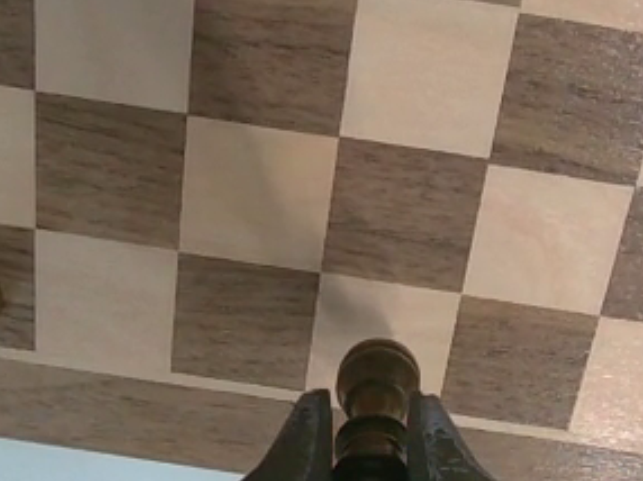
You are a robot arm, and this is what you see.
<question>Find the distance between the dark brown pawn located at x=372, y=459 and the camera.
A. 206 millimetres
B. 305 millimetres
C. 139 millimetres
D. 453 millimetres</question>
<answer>C</answer>
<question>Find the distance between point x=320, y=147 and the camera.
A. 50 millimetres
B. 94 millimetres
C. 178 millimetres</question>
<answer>C</answer>
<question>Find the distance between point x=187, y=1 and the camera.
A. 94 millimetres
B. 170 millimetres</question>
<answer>B</answer>
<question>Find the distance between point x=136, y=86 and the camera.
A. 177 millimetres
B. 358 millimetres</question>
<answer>A</answer>
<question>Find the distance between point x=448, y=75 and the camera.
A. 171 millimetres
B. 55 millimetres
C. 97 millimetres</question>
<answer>A</answer>
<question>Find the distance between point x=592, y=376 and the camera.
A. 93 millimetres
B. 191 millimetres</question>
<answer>B</answer>
